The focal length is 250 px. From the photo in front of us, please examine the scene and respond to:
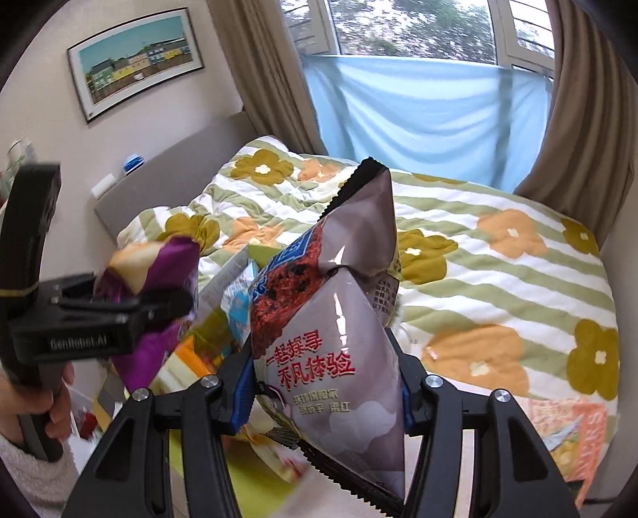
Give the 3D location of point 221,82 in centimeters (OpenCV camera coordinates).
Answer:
(-50.0, -96.8, 90.0)

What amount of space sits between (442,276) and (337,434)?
0.530 m

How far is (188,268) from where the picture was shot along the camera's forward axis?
0.486 feet

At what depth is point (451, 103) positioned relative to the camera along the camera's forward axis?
28.31 inches

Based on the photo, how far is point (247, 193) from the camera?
0.839m

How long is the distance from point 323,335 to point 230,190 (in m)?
0.900

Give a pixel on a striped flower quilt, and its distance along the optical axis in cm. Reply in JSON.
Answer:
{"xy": [498, 270], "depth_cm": 47.9}

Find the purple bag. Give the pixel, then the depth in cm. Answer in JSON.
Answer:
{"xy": [171, 269], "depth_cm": 13.6}

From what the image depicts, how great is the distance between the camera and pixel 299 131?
3.531 feet

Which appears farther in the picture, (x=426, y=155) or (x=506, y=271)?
(x=426, y=155)

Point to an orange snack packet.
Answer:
[574,430]

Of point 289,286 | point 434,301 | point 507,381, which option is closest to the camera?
point 289,286

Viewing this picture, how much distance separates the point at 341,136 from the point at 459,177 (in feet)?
2.021

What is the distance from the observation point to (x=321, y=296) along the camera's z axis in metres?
0.080

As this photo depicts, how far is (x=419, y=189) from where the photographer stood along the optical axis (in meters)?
0.749

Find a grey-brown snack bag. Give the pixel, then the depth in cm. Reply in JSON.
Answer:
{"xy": [339, 342], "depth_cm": 7.3}

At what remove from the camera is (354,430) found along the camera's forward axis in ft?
0.212

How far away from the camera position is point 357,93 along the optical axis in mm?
903

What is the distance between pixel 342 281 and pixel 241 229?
0.737 metres

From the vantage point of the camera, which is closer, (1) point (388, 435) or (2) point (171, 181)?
(1) point (388, 435)

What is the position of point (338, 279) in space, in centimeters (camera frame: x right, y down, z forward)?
(0.7, 0.3, 8.2)
